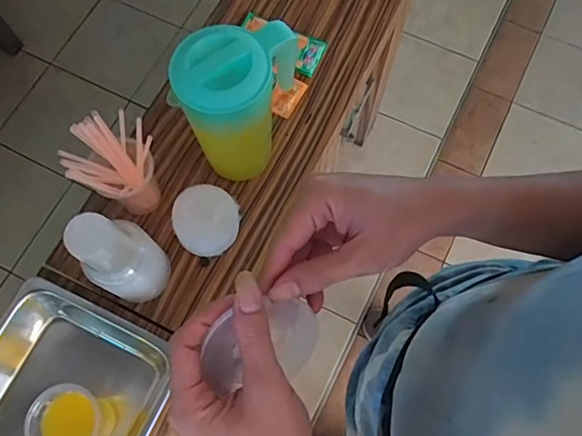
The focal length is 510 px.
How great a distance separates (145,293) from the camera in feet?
2.362

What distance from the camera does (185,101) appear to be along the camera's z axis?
594mm

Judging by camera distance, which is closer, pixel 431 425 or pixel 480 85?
pixel 431 425

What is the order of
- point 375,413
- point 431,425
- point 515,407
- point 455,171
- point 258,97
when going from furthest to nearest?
point 455,171, point 258,97, point 375,413, point 431,425, point 515,407

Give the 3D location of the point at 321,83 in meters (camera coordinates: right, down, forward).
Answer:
(0.052, -0.230, 0.874)

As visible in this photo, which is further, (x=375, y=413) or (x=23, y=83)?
(x=23, y=83)

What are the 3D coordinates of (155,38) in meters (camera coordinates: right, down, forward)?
(-0.409, -0.542, 1.545)

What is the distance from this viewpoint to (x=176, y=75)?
1.944ft

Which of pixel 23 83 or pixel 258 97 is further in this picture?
pixel 23 83

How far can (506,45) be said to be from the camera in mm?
1689

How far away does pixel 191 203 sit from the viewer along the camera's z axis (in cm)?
72.3

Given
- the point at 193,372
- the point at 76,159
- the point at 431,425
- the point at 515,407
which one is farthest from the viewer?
the point at 76,159

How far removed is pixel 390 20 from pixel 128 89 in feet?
2.986

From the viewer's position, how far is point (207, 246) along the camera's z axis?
29.72 inches

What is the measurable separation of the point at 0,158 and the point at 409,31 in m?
1.302

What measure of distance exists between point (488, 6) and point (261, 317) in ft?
5.477

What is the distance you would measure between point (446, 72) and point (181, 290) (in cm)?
117.8

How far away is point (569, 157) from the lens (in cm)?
163.5

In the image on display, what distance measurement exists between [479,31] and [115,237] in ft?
4.807

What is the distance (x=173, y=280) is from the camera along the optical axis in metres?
0.763

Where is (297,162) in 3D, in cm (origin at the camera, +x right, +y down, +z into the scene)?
(1.1, -9.1, 83.6)

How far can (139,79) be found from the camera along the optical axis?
1533 mm

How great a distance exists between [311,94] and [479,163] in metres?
0.878
